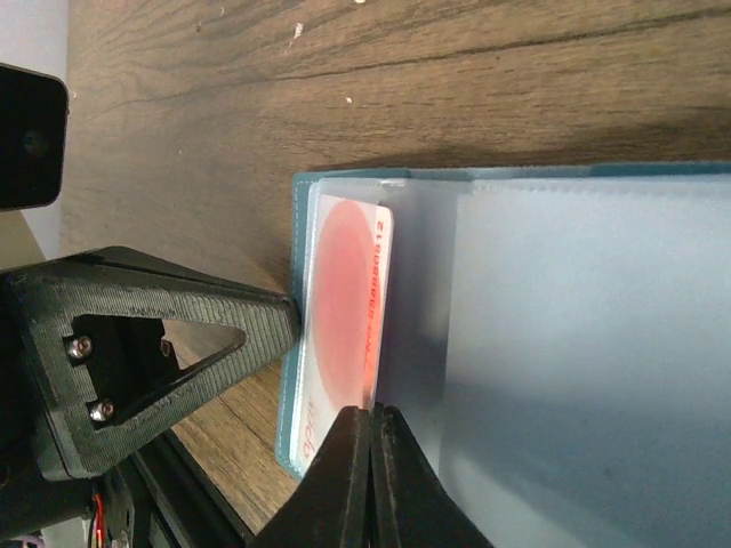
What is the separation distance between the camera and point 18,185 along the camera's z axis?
13.9 cm

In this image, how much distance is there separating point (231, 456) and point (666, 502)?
16.8 centimetres

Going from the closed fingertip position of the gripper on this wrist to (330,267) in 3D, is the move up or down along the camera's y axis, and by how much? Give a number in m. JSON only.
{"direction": "up", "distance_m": 0.036}

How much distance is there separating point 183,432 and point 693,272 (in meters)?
0.24

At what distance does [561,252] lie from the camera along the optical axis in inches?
3.43

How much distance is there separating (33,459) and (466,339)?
13.6 centimetres

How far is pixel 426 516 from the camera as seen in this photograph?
5.5 centimetres

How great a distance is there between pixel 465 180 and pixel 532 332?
3.8 cm

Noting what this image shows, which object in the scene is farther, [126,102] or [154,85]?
[126,102]

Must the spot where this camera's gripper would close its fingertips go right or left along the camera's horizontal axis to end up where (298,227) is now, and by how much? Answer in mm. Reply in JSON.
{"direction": "left", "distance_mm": 23}

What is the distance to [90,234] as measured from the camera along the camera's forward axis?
38.8cm

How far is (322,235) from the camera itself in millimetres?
133

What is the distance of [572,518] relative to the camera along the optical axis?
88 millimetres

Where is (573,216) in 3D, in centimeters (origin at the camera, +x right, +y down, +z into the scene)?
(4.1, -1.1, 8.5)

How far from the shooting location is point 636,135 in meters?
0.08

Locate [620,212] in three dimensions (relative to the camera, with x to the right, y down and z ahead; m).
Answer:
(0.046, -0.011, 0.079)

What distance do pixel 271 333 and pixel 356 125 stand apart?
69 millimetres

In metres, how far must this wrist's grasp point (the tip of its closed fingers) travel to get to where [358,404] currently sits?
0.01

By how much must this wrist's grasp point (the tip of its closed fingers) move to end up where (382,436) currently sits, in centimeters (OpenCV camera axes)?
(0.2, -0.5, -1.5)

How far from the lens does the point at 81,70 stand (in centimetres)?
41.6

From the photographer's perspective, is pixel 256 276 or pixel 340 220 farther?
pixel 256 276

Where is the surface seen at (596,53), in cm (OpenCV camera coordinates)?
(4.5, -4.2, 8.5)

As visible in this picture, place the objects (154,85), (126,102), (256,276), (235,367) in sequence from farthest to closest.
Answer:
1. (126,102)
2. (154,85)
3. (256,276)
4. (235,367)

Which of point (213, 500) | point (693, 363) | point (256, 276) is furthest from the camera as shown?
point (213, 500)

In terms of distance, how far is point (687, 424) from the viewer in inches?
2.89

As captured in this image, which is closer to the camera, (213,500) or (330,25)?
(330,25)

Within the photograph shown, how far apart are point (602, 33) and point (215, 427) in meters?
0.20
